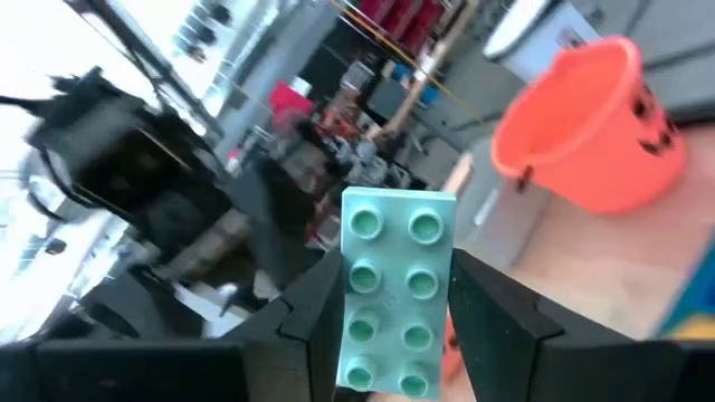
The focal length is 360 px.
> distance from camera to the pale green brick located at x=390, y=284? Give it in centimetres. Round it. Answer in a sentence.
The range from the camera to the pale green brick located at x=390, y=284 is 11 cm.
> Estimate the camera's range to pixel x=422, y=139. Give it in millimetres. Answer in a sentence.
The estimated depth of pixel x=422, y=139 from the camera is 3709 mm.
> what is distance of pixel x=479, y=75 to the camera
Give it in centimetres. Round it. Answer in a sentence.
Seen from the camera, pixel x=479, y=75 lies at a depth of 373 cm.
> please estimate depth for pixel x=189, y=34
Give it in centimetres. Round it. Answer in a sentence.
Looking through the camera, pixel x=189, y=34 is about 365 cm away.
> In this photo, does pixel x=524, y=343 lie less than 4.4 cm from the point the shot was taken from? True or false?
false
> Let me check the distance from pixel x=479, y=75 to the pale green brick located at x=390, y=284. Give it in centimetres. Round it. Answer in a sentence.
Going straight from pixel x=479, y=75 to the pale green brick located at x=390, y=284 covers 407 cm.
